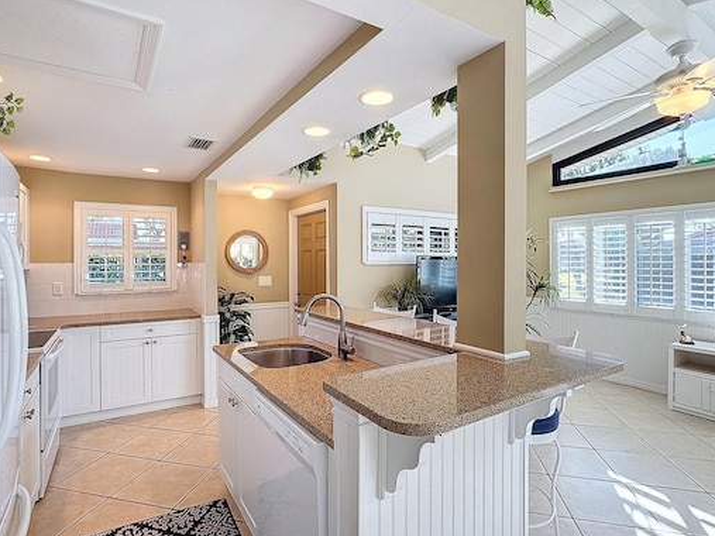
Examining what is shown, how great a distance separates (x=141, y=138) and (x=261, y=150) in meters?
0.90

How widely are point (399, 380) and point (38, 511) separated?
248 centimetres

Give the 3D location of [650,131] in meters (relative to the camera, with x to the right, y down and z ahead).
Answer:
(3.35, -1.57, 4.70)

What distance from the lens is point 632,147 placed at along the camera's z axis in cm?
487

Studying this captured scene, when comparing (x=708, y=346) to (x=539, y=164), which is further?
(x=539, y=164)

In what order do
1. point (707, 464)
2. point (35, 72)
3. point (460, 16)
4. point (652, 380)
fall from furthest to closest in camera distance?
point (652, 380) → point (707, 464) → point (35, 72) → point (460, 16)

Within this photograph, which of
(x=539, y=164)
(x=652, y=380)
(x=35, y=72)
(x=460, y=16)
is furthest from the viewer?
(x=539, y=164)

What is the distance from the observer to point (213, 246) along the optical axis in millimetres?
3711

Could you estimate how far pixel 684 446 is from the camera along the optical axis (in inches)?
126

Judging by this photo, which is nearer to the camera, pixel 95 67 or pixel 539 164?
pixel 95 67

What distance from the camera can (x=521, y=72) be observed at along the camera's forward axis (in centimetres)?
145

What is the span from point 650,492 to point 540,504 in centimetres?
75

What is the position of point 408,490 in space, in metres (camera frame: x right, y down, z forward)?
(0.14, 0.65, 1.14)

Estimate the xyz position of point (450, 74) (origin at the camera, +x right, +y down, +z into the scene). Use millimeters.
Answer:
(379, -809, 1647)

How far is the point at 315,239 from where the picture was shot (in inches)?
189

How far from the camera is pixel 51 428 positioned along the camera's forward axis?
8.35 feet

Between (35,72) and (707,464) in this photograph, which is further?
(707,464)

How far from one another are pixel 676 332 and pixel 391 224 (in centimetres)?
330

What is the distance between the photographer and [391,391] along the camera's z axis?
1.05 m

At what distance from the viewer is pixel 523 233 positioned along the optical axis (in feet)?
4.69

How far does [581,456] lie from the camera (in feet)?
9.86

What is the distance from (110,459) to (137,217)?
233 cm

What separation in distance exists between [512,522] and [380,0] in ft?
5.93
